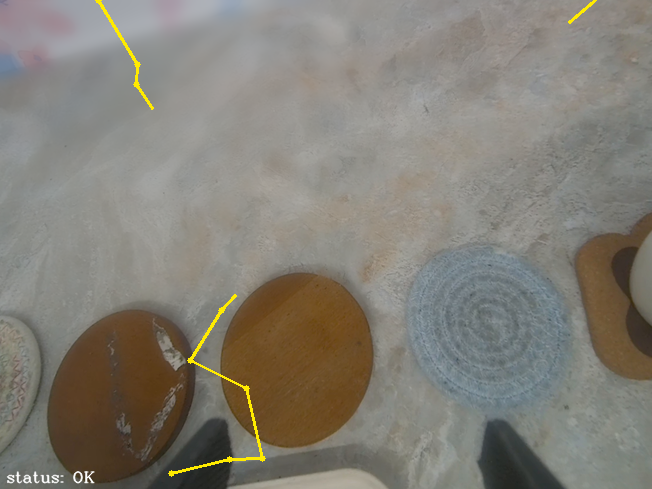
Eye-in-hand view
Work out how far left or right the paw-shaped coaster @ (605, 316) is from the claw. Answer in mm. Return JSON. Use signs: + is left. {"left_mm": -168}
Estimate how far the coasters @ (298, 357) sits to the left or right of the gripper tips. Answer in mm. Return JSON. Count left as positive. {"left_mm": 37}
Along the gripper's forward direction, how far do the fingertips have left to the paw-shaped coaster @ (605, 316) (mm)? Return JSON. {"result_mm": 139}
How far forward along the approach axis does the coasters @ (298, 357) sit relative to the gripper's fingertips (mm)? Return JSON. {"result_mm": 141}
